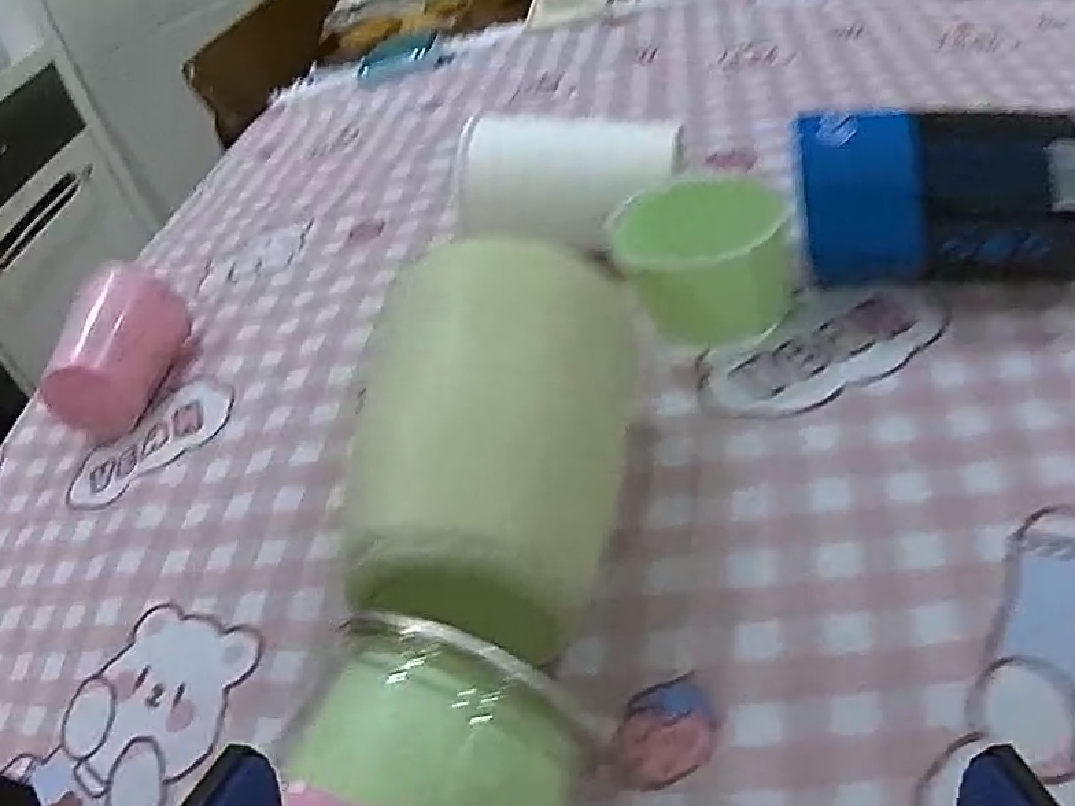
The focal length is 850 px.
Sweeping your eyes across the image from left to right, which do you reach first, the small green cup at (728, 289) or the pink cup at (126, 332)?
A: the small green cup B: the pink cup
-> B: the pink cup
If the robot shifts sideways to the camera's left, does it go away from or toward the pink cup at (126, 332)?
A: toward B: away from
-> A: toward
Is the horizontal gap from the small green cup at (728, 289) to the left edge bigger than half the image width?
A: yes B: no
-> A: yes
